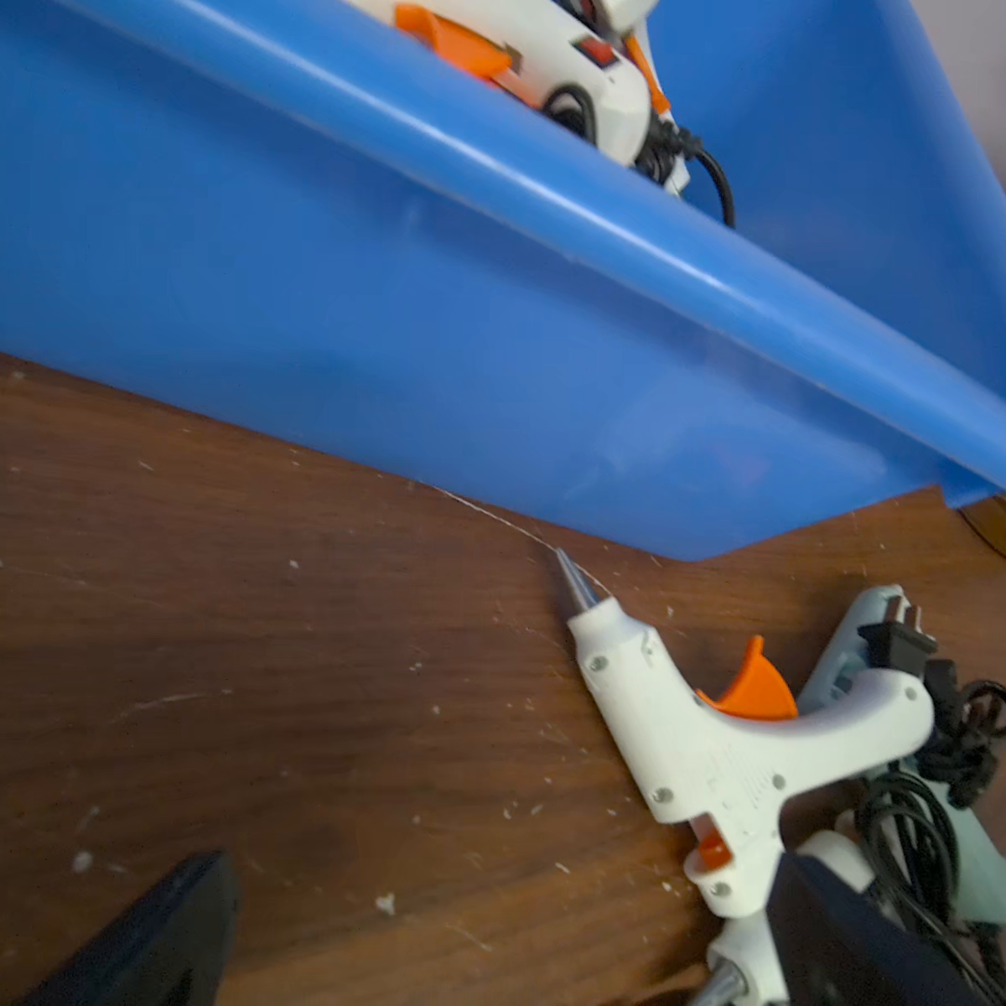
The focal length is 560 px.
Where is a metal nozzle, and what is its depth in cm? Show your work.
Pixel: (582, 592)
Edges: (561, 550), (589, 608)
Apparent span = sqrt((589 - 561)**2 + (608 - 550)**2) = 64 px
Real span ~ 2.2 cm
Depth = focal length * real span / apparent span = 560 * 2.2 / 64 = 19.2 cm
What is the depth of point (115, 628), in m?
0.148
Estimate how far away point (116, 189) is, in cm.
10.0
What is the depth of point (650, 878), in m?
0.187
